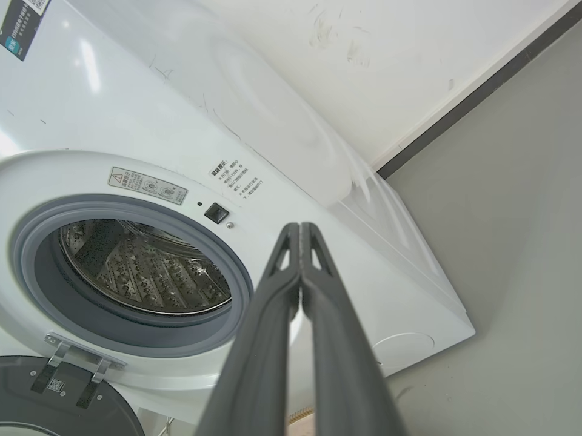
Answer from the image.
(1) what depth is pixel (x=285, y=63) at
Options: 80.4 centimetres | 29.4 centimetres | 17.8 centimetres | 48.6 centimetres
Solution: 80.4 centimetres
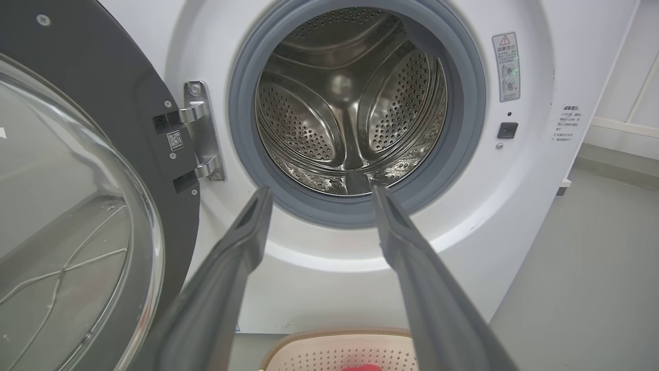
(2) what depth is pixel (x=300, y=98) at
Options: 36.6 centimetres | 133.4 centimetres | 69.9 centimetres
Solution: 69.9 centimetres
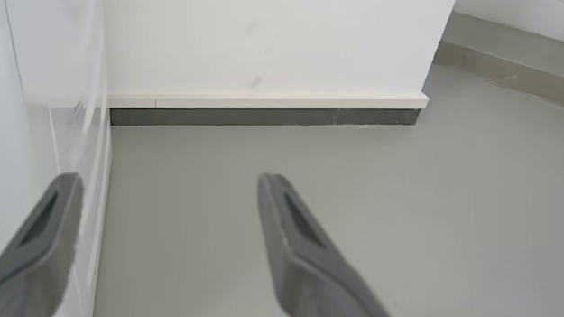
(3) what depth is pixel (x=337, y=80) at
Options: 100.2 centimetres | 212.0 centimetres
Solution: 100.2 centimetres
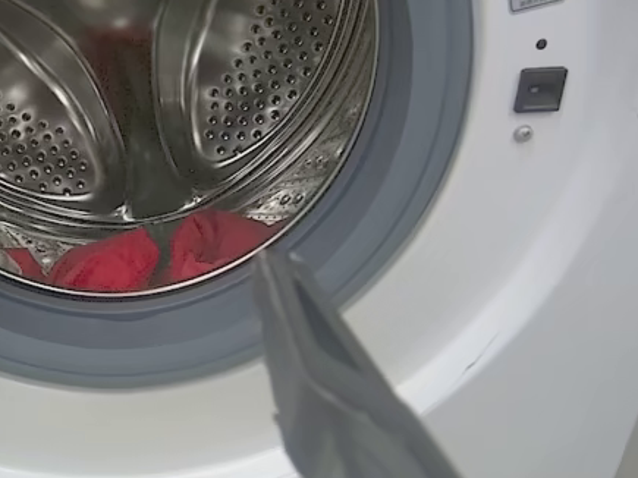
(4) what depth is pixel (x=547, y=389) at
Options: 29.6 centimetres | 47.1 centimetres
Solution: 47.1 centimetres
